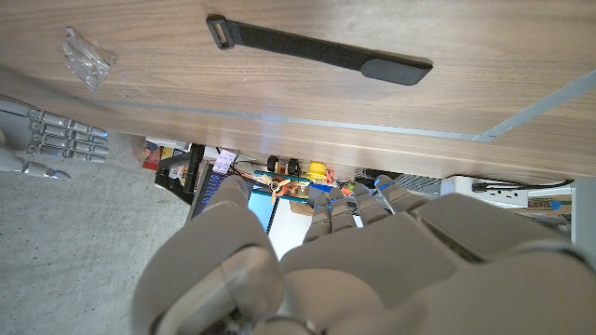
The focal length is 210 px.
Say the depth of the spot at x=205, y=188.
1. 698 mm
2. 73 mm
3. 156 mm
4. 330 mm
1.
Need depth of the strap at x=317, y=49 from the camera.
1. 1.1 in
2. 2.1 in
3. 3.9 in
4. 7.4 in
4.
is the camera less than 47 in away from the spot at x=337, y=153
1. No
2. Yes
2.
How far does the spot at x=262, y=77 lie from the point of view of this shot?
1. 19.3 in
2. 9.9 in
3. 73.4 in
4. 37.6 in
2.
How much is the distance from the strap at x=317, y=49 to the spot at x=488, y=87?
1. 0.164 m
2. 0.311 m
1.
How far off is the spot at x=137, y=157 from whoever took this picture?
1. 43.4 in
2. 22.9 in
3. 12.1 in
1.
